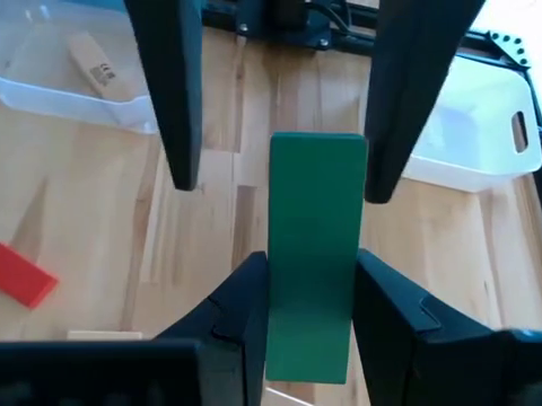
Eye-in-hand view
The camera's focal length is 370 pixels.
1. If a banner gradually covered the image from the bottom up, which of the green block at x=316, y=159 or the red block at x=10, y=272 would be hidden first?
The red block
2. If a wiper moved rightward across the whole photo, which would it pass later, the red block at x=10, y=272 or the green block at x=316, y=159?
The green block
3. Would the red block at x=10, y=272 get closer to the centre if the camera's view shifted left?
Yes
